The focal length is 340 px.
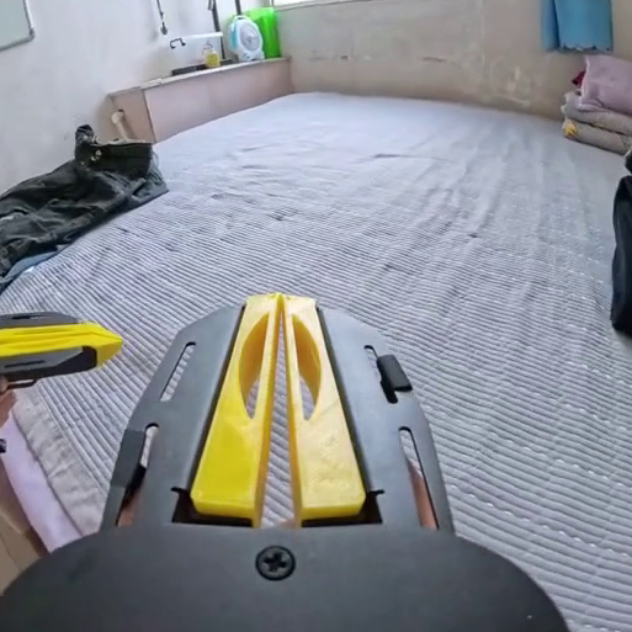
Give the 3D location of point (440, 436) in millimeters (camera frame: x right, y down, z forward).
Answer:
(117, 113, 303)

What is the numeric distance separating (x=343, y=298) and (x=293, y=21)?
7.606 ft

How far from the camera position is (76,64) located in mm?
1136

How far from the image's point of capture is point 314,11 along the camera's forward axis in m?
1.670

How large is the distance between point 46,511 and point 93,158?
35.68 inches

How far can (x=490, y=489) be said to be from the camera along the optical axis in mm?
259

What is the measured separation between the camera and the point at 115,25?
1.186 m

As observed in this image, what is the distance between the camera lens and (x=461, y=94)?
1565mm

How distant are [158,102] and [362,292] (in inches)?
60.62

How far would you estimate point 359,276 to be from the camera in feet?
1.643

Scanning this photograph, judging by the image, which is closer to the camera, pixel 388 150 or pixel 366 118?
pixel 388 150

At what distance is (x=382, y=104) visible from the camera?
5.038ft

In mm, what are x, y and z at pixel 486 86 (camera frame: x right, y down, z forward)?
(938, -1189, 1472)

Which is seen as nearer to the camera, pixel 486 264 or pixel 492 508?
pixel 492 508

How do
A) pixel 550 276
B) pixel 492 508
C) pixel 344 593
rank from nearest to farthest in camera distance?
pixel 344 593 < pixel 492 508 < pixel 550 276

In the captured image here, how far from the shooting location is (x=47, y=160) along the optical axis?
1221 millimetres

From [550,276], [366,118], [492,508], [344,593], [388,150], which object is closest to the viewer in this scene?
[344,593]

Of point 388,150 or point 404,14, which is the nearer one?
point 388,150

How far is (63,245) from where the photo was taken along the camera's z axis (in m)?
0.629

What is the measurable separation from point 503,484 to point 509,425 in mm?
63

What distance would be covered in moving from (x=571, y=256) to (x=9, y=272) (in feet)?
3.554

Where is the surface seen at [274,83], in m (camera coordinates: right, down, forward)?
(-0.244, -1.486, 1.889)

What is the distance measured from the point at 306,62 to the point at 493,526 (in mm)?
2488
